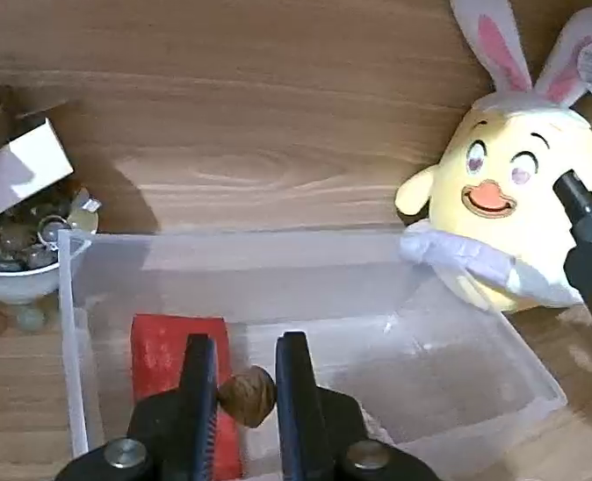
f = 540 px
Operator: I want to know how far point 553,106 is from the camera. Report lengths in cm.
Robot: 40.0 centimeters
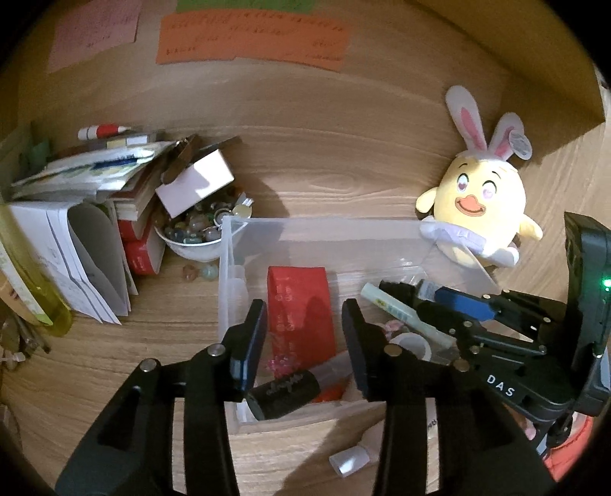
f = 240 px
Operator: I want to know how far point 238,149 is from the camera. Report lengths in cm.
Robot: 25.6 centimeters
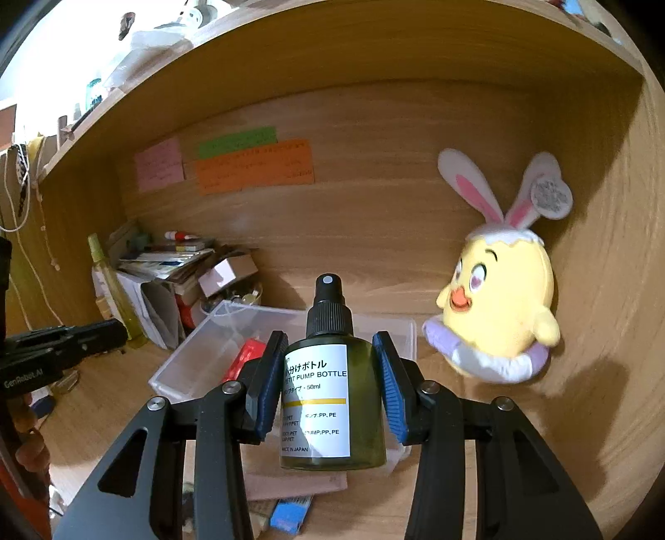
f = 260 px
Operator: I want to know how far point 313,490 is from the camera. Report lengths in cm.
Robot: 16.4 centimeters
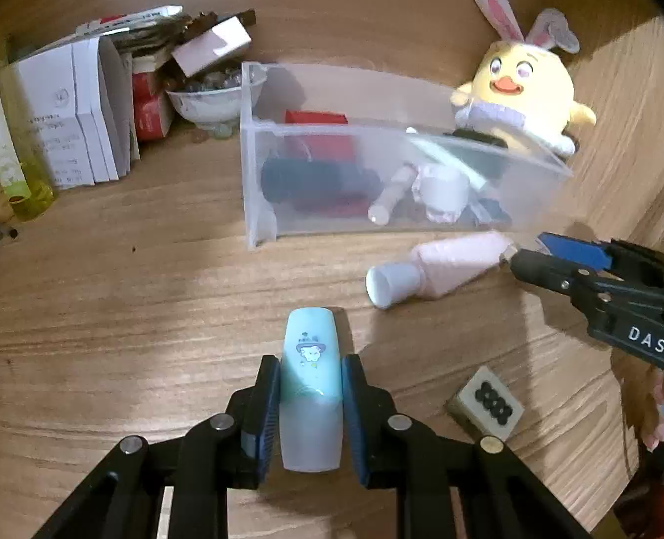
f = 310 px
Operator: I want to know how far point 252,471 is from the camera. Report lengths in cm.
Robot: 5.9 centimeters
